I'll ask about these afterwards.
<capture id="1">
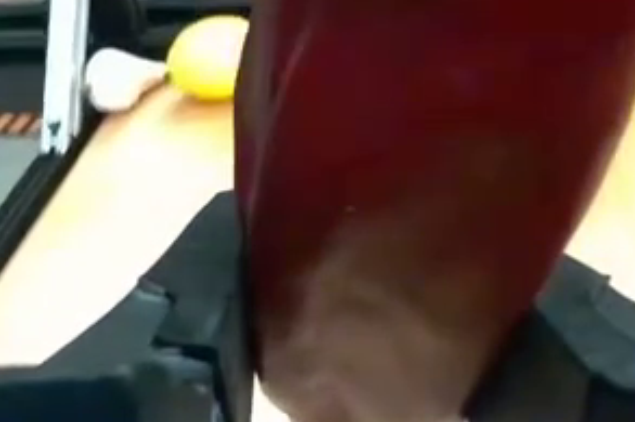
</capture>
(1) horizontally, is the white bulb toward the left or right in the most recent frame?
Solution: left
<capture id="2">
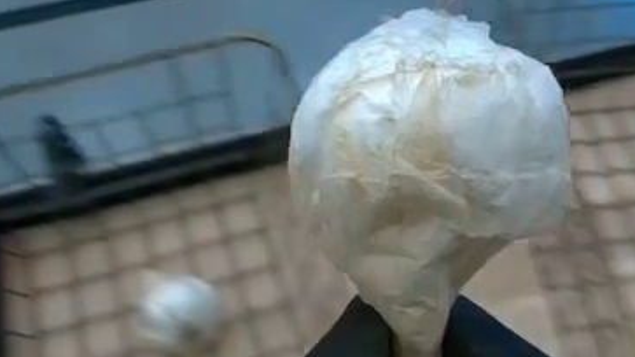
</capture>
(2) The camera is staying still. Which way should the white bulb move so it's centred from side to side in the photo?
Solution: right
